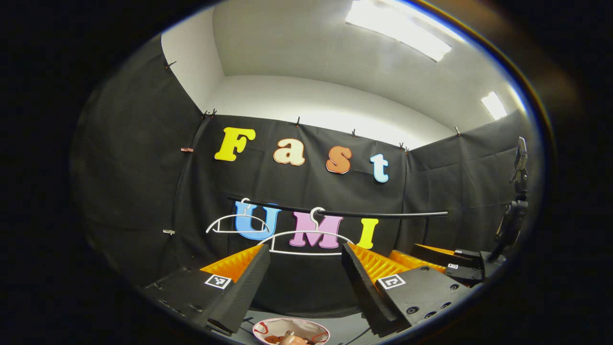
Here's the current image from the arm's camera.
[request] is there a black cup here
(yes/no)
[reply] No.
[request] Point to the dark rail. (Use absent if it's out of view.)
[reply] 383,215
